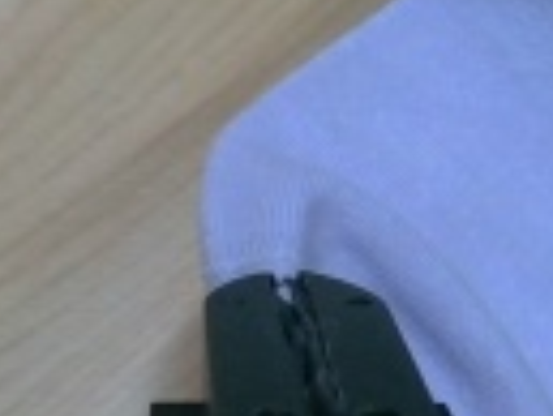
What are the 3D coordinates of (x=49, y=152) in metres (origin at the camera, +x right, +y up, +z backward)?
(-0.043, 0.010, -0.174)

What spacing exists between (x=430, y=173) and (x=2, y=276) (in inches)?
2.97

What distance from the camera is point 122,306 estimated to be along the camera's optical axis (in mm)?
159

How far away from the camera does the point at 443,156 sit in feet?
0.54

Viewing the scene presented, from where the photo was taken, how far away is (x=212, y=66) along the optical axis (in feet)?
0.64

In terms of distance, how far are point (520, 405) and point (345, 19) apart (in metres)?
0.10

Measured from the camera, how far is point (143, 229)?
168mm

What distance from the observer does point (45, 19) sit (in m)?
0.19

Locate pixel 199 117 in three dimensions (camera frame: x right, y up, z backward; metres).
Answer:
(-0.016, 0.017, -0.186)

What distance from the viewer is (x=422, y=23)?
176 millimetres

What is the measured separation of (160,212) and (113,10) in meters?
0.05

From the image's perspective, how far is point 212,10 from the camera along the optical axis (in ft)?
0.67

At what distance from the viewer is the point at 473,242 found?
158mm

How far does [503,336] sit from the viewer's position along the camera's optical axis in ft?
0.48

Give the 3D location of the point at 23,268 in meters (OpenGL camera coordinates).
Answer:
(-0.044, -0.011, -0.160)
